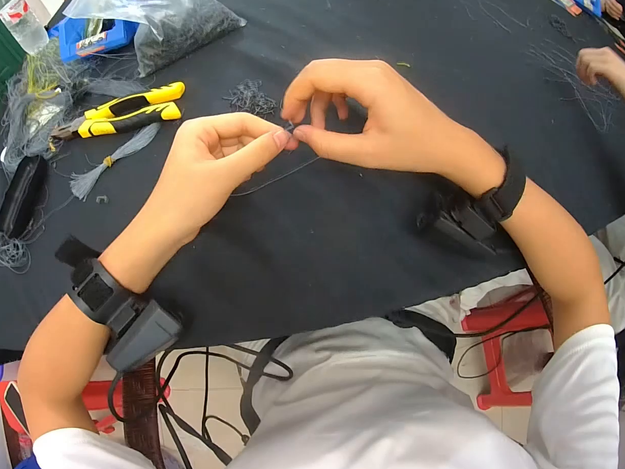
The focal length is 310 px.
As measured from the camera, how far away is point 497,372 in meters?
0.77

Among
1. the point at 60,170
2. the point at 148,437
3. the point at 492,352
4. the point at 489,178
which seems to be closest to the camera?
the point at 489,178

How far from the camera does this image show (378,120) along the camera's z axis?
179 mm

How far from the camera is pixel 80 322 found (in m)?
0.18

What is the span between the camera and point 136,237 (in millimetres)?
183

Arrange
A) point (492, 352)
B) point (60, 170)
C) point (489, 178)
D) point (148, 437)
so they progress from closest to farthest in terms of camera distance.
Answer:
point (489, 178)
point (148, 437)
point (60, 170)
point (492, 352)

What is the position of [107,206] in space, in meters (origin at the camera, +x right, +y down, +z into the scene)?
(-0.203, -0.027, 0.261)

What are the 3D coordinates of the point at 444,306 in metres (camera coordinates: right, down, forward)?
(0.217, 0.116, 0.464)

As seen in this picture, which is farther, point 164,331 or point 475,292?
point 475,292

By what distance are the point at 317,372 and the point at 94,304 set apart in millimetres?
258

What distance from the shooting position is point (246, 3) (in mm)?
373

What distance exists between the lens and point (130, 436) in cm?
24.0

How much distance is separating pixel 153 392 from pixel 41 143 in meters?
0.35

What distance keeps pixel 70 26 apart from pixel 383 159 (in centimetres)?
51.5

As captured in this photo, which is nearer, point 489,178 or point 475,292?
point 489,178

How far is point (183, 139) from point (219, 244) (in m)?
0.09

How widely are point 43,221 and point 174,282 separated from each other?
193 mm

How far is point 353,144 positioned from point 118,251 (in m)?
0.17

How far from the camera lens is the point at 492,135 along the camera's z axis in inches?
11.44

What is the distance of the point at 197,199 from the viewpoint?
18.5 centimetres

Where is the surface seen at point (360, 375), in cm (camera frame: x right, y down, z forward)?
(5.9, 15.9, 32.7)

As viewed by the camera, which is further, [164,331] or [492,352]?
[492,352]

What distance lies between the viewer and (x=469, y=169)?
188 millimetres
